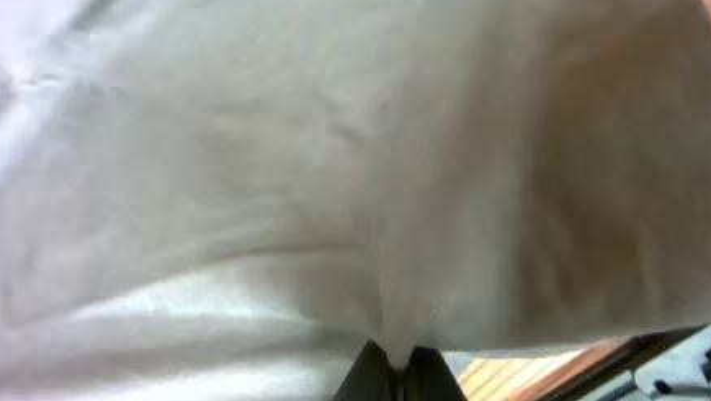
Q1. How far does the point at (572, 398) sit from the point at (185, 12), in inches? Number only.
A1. 12.0

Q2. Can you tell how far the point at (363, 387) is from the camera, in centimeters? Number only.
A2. 7.3

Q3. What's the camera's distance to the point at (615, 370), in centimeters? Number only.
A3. 28.3

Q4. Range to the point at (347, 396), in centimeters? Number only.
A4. 7.1

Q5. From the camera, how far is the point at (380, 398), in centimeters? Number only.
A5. 7.0

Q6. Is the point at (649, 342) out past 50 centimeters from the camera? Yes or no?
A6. no

